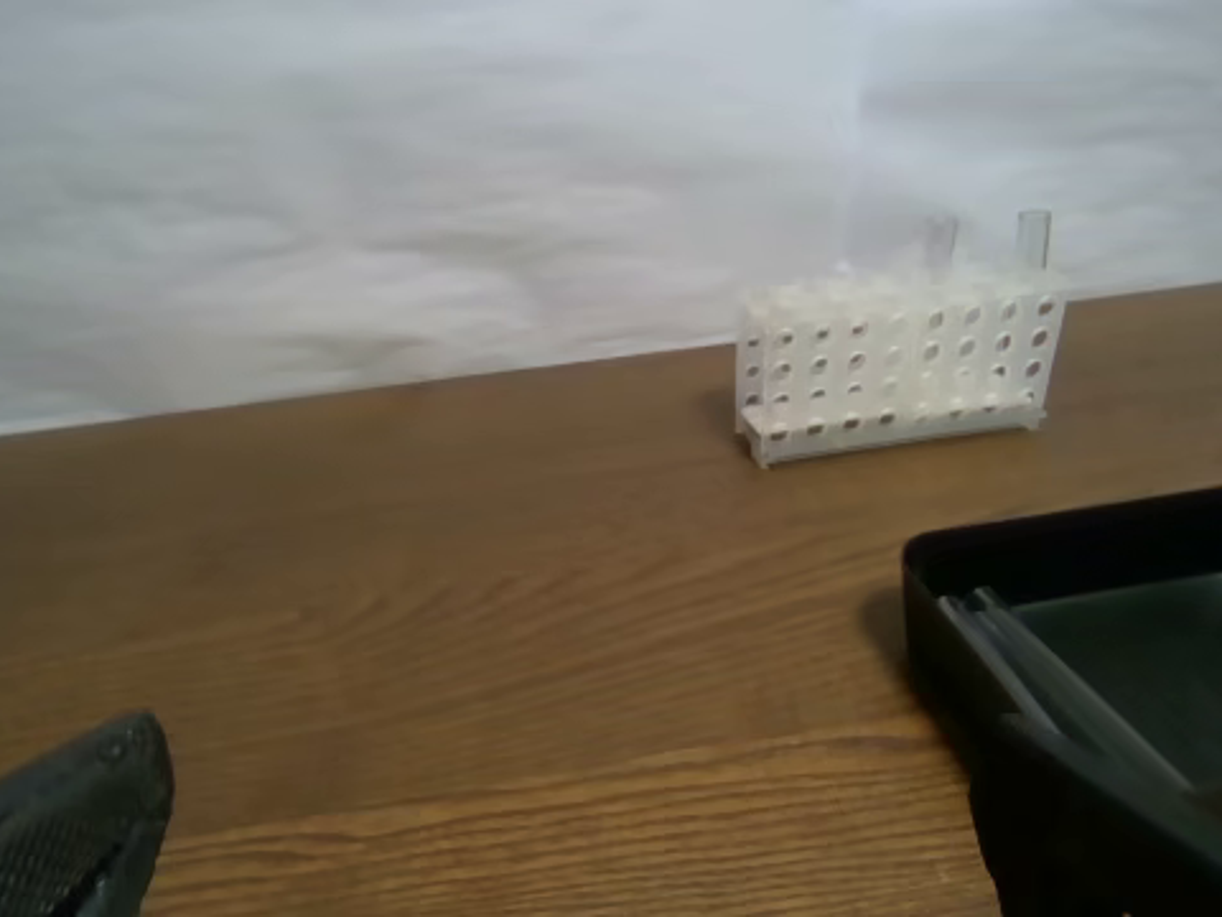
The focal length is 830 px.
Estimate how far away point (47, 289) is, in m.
0.560
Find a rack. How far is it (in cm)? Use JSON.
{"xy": [894, 370], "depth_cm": 46.7}
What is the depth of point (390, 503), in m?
0.480
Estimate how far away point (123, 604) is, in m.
0.415
